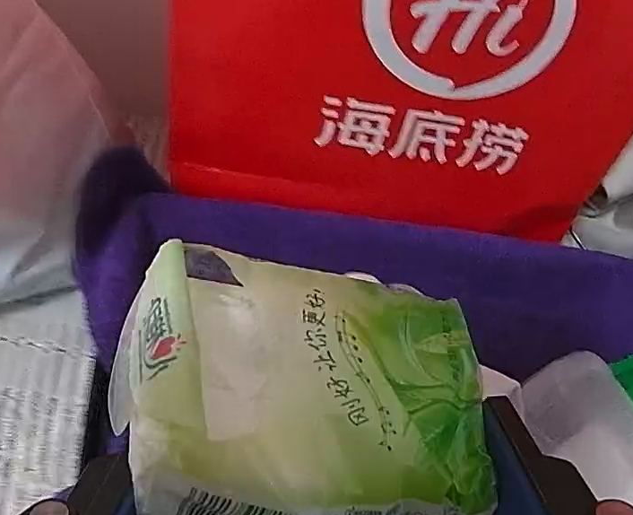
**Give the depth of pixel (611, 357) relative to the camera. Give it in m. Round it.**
Approximately 0.29 m

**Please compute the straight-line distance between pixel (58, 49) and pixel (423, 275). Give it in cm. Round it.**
Approximately 20 cm

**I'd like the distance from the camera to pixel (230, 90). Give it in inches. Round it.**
Approximately 9 in

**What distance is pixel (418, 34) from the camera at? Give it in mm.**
Approximately 197 mm

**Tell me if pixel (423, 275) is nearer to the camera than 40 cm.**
Yes

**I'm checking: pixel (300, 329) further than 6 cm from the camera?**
Yes

